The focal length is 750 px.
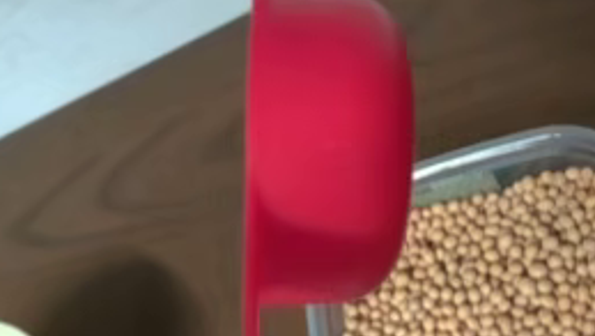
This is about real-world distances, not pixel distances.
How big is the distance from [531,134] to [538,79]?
0.10 m

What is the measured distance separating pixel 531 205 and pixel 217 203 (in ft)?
0.74

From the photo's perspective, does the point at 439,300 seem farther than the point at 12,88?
No

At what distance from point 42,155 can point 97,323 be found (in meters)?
0.18

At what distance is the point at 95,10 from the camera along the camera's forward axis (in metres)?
0.55

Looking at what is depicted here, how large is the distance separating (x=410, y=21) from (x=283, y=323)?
0.21 metres

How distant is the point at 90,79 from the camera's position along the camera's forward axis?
61.0 cm

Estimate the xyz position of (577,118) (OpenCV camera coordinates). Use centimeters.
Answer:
(15.0, -2.5, 41.5)

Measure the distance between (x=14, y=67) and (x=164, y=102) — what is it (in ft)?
0.41

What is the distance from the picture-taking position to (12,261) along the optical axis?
1.925 feet

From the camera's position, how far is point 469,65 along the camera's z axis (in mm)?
462

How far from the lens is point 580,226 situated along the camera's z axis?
0.34 metres

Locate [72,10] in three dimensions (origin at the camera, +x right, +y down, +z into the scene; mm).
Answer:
(-163, -113, 543)

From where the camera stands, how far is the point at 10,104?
2.037ft

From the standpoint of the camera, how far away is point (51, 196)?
59.5cm

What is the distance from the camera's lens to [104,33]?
569 millimetres

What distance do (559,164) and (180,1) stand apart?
0.31m

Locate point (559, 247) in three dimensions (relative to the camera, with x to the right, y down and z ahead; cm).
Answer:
(11.6, 3.6, 33.7)

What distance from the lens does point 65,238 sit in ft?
1.86
